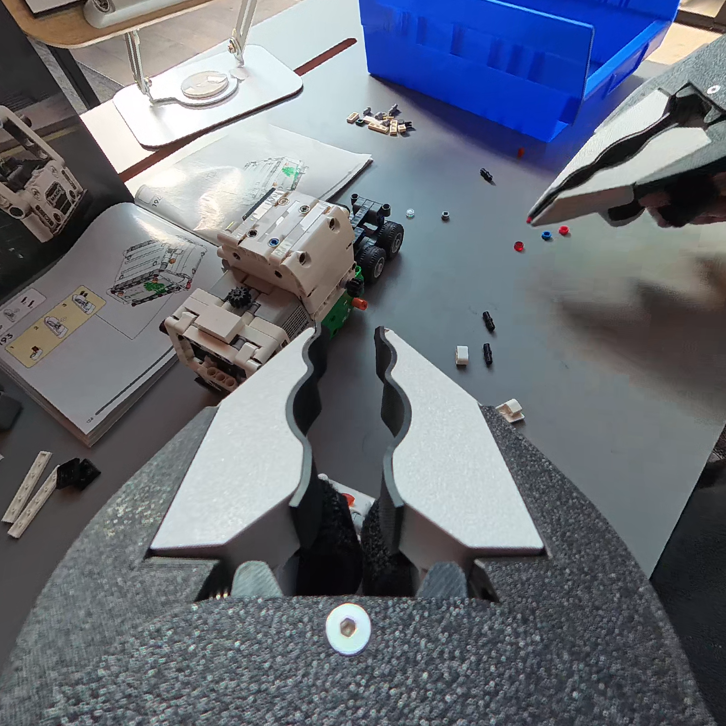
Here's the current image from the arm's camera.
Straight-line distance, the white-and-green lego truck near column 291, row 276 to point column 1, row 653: 0.275m.
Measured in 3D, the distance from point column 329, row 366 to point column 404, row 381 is 0.184m.
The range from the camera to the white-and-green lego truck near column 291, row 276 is 0.215m.
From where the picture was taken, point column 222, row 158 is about 0.411m away.
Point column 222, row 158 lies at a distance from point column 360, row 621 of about 0.472m.
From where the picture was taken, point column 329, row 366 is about 0.287m away.
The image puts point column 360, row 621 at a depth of 0.051m.
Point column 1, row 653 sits 0.203m from the camera.
